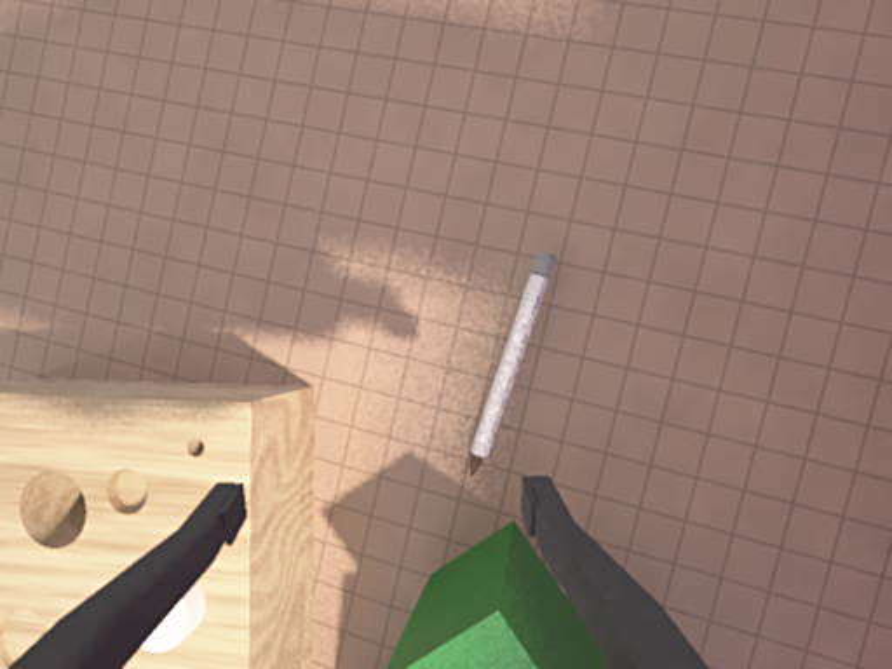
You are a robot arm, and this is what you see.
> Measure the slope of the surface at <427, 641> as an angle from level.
About 90 deg.
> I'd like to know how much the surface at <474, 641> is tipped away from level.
About 0 deg.
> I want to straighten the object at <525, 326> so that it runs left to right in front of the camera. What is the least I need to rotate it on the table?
About 71 deg.
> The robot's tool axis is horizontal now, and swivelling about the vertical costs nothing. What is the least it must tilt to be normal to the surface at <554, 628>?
About 0 deg.
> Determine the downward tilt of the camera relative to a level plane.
About 80 deg.
